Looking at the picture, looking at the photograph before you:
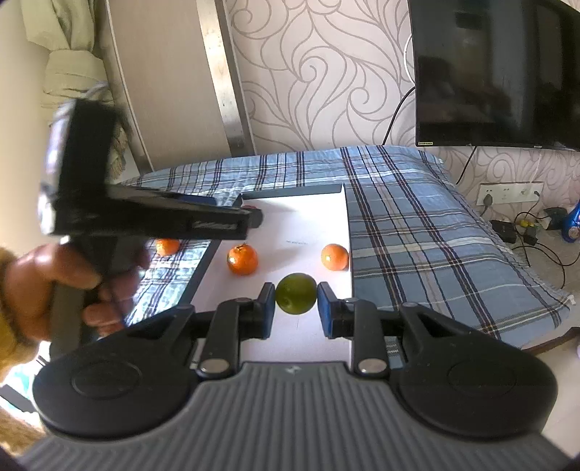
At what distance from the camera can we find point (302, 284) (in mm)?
146

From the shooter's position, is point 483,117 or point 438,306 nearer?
point 438,306

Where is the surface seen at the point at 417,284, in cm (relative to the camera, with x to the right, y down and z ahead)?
(13.7, 6.8, 27.2)

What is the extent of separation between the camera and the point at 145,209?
0.137m

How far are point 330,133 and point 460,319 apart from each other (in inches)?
24.44

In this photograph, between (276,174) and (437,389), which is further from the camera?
(276,174)

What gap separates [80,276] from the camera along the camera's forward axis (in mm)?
122

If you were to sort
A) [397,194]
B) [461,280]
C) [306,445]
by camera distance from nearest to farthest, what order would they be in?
1. [306,445]
2. [461,280]
3. [397,194]

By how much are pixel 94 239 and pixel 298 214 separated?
325 millimetres

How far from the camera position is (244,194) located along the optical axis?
1.441 feet

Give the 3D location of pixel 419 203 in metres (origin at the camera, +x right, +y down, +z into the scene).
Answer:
(0.205, -0.032, 0.408)

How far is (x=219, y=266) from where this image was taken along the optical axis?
333 mm

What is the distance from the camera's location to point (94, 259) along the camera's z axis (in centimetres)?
12.8

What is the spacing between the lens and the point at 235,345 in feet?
0.215

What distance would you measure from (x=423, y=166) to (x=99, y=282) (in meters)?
0.586

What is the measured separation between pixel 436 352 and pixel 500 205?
104.3cm

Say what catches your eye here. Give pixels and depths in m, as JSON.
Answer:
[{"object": "green fruit", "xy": [295, 292], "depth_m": 0.143}, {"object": "plaid cloth", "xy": [406, 232], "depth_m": 0.355}, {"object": "white tray", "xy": [308, 225], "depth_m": 0.396}]

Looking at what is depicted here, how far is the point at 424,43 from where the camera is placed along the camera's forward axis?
18.73 inches
